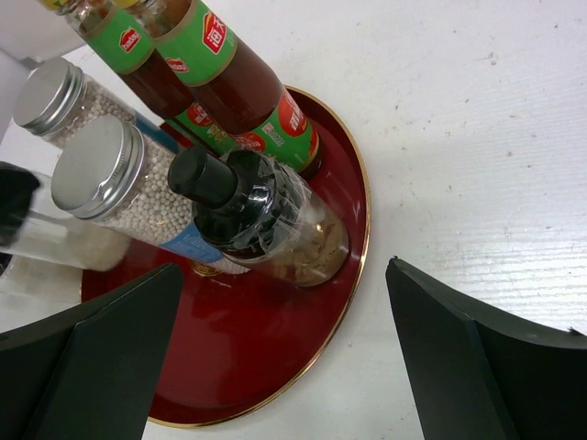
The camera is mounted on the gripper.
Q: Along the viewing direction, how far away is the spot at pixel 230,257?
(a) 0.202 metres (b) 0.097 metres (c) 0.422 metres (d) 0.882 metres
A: a
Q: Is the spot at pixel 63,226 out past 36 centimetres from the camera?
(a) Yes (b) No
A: b
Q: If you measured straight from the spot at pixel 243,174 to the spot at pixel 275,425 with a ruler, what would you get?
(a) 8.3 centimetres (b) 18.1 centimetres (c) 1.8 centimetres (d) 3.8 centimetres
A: b
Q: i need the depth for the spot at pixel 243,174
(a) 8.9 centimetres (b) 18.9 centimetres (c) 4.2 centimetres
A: b
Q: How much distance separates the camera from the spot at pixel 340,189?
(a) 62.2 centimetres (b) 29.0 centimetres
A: b
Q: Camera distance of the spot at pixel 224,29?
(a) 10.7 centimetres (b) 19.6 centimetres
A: b
